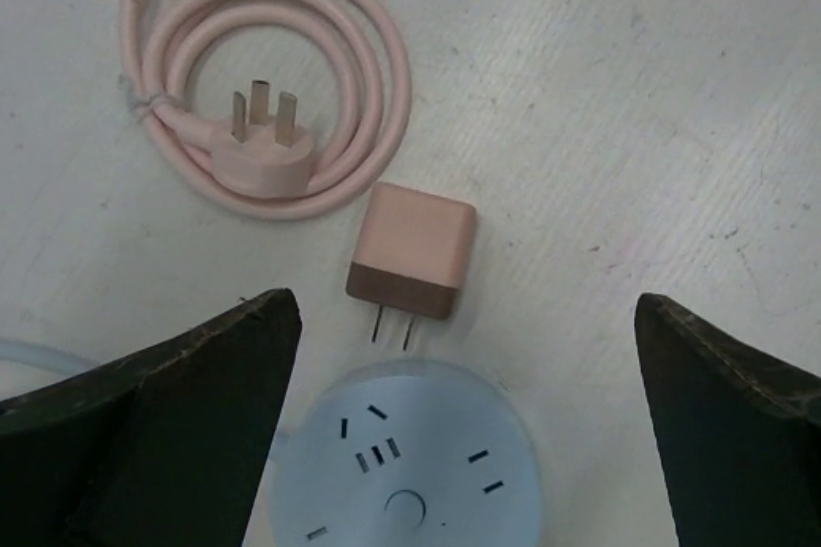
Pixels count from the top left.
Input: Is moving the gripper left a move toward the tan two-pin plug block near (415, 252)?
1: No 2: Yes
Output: 2
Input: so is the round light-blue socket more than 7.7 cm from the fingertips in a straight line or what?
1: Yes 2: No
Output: 1
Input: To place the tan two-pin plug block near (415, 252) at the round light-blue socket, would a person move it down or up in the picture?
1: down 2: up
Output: 1
